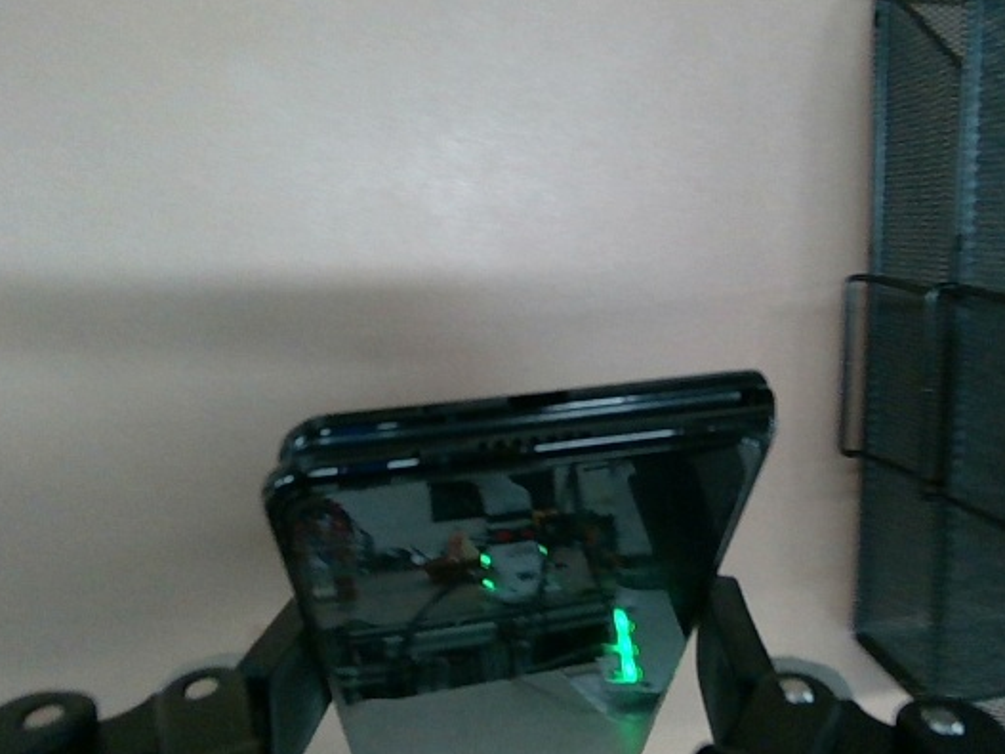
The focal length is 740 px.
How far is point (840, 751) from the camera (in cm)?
10.3
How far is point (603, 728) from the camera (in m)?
0.151
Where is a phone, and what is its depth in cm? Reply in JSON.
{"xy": [504, 560], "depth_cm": 10.4}
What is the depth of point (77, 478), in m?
0.308
